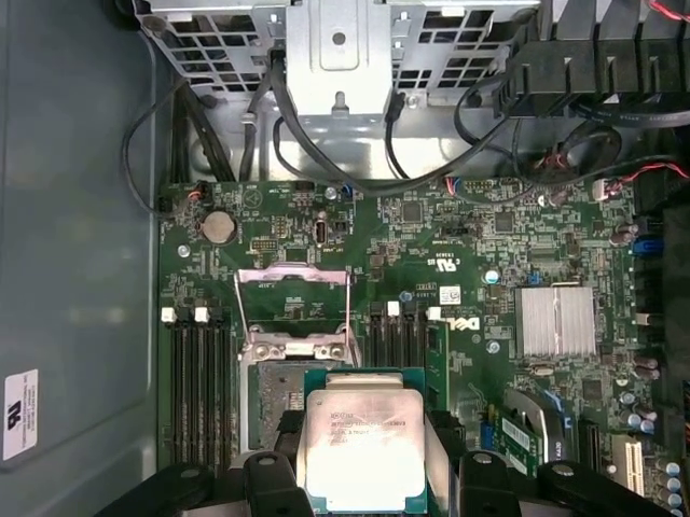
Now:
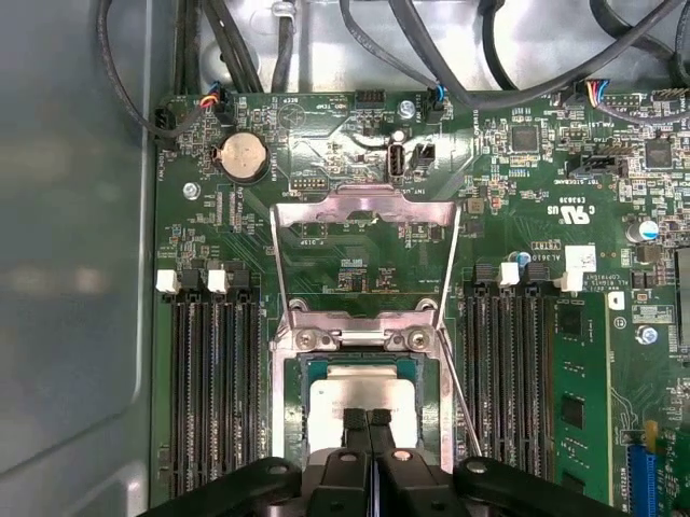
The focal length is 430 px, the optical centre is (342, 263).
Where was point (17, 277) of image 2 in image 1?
[83, 322]
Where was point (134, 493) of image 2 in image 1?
[147, 457]
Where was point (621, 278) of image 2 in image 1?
[477, 308]
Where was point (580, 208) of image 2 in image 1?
[450, 260]
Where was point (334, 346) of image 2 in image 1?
[281, 356]
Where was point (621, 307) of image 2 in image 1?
[477, 328]
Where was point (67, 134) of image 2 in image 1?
[106, 230]
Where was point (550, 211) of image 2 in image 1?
[429, 263]
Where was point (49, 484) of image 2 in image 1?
[100, 442]
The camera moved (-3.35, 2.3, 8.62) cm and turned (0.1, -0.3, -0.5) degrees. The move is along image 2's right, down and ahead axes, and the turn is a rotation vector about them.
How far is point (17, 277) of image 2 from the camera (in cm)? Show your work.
Match in image 1: (83, 322)
Lens distortion: small
Without the rotation = (83, 322) rotated by (-0.1, 0.3, 0.5) degrees = (85, 320)
Parallax in x = 85 - 17 = 68 px
Pixels from centre = 85 - 342 = -257 px
Depth = (focal length × move right - pixels from centre × move ahead) / parallax = (430 × (-3.35) - (-257) × 8.62) / 68 = (-1440.5 - (-2215.34)) / 68 = 774.84 / 68 = 11.4 cm
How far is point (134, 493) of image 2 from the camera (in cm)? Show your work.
Match in image 1: (147, 457)
Lens distortion: small
Without the rotation = (147, 457) rotated by (-0.1, 0.3, 0.5) degrees = (148, 456)
Parallax in y = 456 - 493 = -37 px
Pixels from centre = 456 - 263 = 193 px
Depth = (focal length × move down - pixels from centre × move ahead) / parallax = (430 × 2.3 - 193 × 8.62) / (-37) = (989 - 1663.66) / (-37) = -674.66 / (-37) = 18.2 cm
